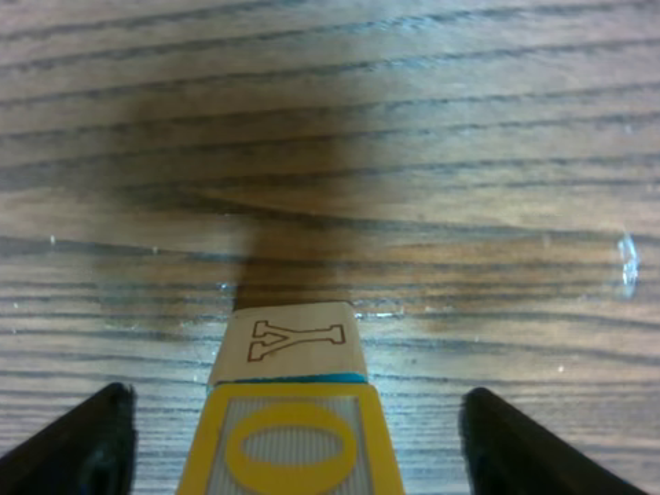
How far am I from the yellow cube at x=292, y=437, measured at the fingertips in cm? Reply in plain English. The Euclidean distance from the gripper fingertips to the yellow cube at x=292, y=437 is 2.7 centimeters.
